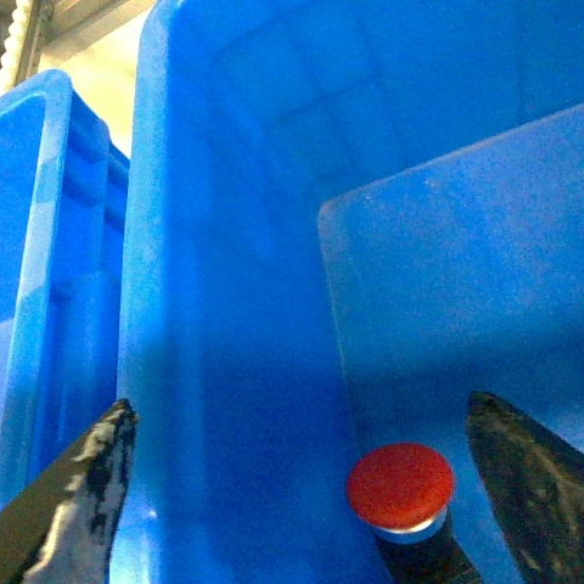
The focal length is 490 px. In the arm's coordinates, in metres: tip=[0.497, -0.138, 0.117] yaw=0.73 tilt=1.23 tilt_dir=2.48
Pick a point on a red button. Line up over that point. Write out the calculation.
Red button: at (402, 488)
Spot straight below the gripper: (371, 475)
Gap right in the picture: about 0.008 m
Gap up in the picture: about -0.005 m
Picture right, in the arm's axes = (cos(yaw), sin(yaw)) = (cos(0.73), sin(0.73)) = (0.745, 0.667)
Picture up, in the arm's axes = (-sin(yaw), cos(yaw)) = (-0.667, 0.745)
Move = gap right * picture right + gap up * picture up = 0.008 * (0.745, 0.667) + (-0.005) * (-0.667, 0.745) = (0.009, 0.002) m
Target = tip + move = (0.497, -0.138) + (0.009, 0.002) = (0.506, -0.136) m
Length of the move = sqrt(0.009^2 + 0.002^2) = 0.009 m
Lined up before moving (within 0.02 m)? 0.009 < 0.02, so yes
